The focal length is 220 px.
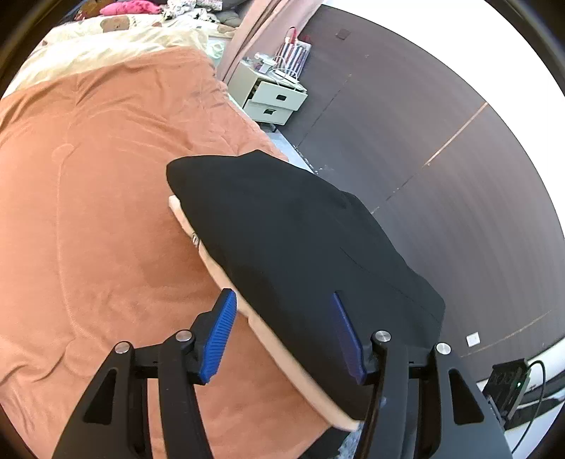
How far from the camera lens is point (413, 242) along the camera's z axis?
3.455 ft

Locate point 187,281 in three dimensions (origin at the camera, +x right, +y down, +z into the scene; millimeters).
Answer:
(-123, 56, 262)

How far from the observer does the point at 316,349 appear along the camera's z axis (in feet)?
0.50

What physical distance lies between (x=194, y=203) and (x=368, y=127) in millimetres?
1206

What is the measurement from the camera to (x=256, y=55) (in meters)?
0.92

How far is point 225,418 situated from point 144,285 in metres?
0.19

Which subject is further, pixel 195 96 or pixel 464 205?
pixel 464 205

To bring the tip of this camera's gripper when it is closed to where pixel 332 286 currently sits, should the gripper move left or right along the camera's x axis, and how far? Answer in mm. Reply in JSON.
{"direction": "right", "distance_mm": 47}

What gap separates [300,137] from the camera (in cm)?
140.5

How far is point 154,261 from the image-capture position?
10.01 inches

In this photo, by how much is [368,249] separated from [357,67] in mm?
1298

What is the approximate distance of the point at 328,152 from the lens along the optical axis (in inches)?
50.79

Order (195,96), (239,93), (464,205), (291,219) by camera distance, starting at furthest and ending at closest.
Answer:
(239,93)
(464,205)
(195,96)
(291,219)

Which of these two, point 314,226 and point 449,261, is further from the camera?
point 449,261

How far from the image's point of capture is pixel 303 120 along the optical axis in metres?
1.34

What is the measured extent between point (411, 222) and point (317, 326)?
1.12m

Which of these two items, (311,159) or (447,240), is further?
(311,159)

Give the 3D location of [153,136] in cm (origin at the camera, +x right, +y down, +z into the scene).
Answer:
(-27.0, -21.6, 36.3)

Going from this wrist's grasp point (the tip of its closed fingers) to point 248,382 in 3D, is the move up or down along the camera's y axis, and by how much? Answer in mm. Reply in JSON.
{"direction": "down", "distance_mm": 144}

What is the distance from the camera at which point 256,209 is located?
0.20m

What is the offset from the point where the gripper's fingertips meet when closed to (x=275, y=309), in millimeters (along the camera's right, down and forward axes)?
(-4, 20, 32)

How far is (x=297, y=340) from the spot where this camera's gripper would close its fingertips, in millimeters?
55

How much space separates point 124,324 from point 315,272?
8.87 inches

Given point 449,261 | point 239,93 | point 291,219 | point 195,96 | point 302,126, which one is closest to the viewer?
point 291,219

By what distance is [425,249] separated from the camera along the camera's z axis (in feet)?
3.30

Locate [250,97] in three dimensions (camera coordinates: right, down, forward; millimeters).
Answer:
(-181, -816, 1055)

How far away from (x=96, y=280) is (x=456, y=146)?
1.32 m
